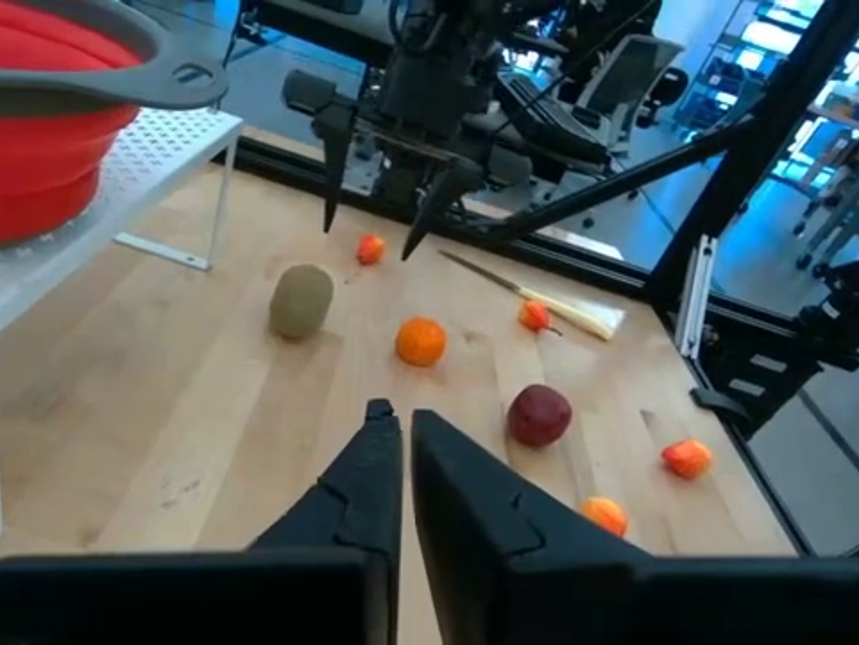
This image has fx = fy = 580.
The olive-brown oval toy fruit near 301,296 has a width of 4.5 cm.
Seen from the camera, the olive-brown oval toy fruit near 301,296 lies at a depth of 46.2 cm.
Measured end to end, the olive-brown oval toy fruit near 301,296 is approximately 6.6 cm.
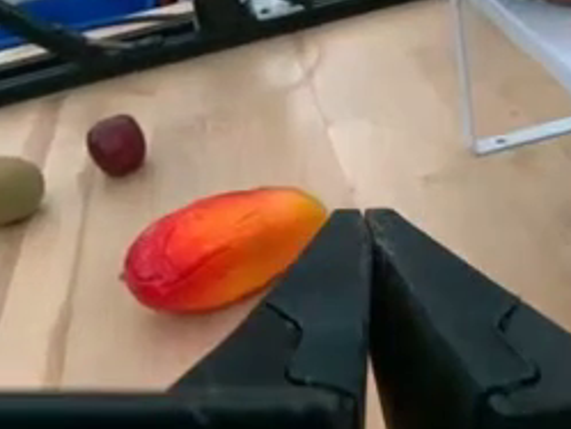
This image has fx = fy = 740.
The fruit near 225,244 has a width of 5.8 cm.
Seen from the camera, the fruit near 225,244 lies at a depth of 40.6 cm.
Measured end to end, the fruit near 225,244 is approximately 11.8 cm.
